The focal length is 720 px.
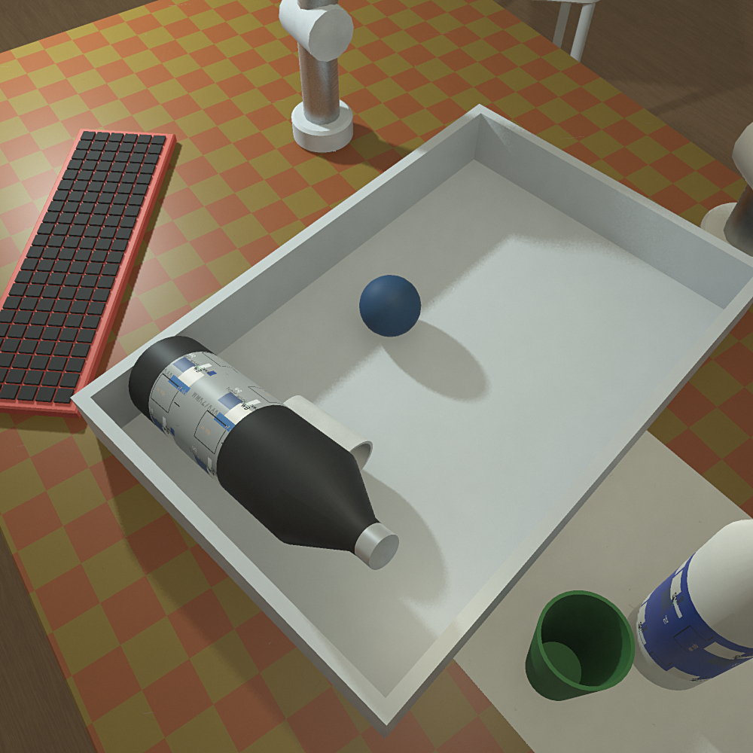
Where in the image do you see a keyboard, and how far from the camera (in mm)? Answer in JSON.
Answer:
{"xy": [77, 269], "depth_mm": 831}

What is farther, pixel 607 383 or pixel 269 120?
pixel 269 120

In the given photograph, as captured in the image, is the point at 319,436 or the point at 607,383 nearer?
the point at 319,436

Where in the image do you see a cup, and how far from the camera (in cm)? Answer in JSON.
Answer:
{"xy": [579, 647], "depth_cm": 60.3}

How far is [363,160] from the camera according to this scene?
96.1 cm

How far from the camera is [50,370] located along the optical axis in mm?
757

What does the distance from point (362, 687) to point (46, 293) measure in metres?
0.558

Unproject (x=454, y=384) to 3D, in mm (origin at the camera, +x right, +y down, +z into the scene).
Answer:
(82, 8, 765)

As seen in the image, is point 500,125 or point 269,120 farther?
point 269,120

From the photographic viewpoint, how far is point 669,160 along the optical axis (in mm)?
966

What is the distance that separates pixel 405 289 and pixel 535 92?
1.561 ft

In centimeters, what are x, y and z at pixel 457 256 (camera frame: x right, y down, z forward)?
(9.7, -14.4, 86.5)

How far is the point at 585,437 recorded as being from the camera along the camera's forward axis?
73.1 cm

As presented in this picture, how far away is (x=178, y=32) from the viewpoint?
1119mm

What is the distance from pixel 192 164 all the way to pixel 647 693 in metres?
0.799

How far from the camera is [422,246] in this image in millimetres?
873

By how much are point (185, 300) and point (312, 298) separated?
14.6cm

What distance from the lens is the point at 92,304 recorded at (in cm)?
80.2

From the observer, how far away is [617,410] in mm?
749
